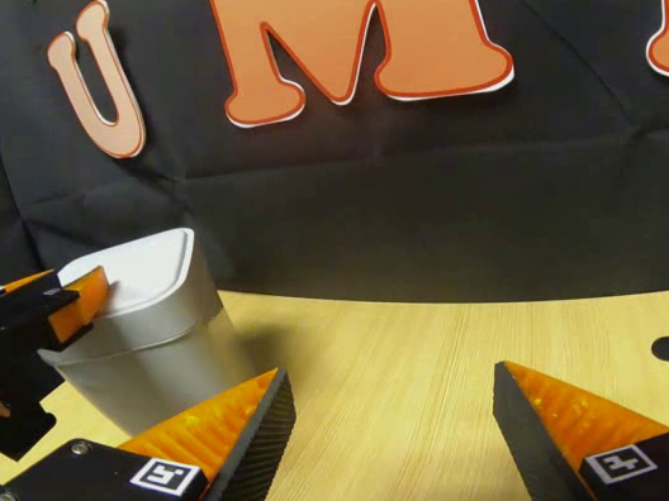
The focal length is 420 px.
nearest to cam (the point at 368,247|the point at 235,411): point at 235,411
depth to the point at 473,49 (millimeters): 351
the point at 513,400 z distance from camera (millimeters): 125
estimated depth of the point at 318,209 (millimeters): 586
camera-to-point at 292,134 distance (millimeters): 509
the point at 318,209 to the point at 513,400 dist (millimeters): 486
